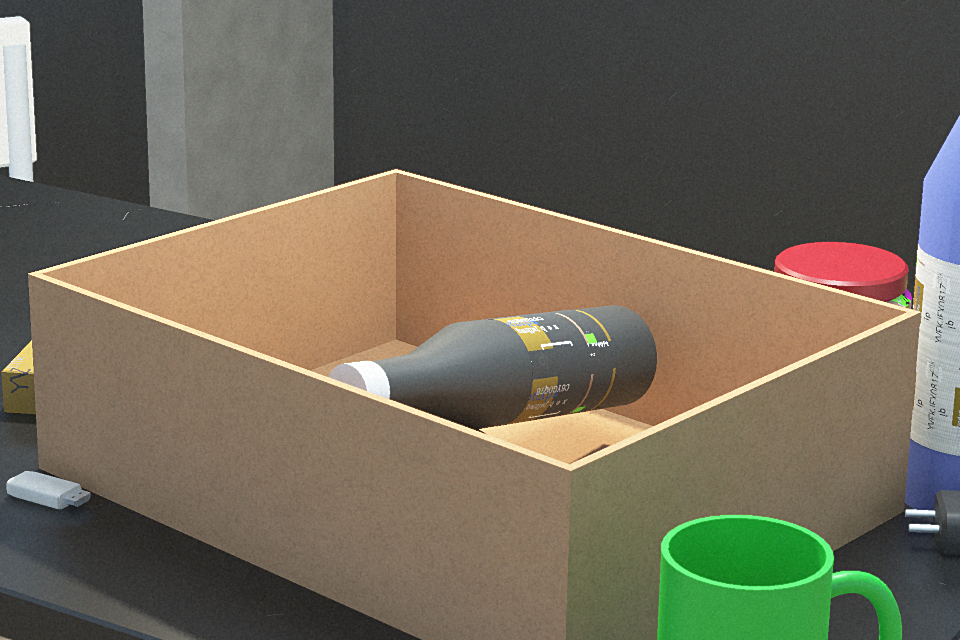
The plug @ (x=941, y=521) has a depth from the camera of 1.23 metres.
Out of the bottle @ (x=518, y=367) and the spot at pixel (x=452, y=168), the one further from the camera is the spot at pixel (x=452, y=168).
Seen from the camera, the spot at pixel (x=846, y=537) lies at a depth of 1.24 metres.
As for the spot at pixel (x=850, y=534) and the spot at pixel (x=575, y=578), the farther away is the spot at pixel (x=850, y=534).
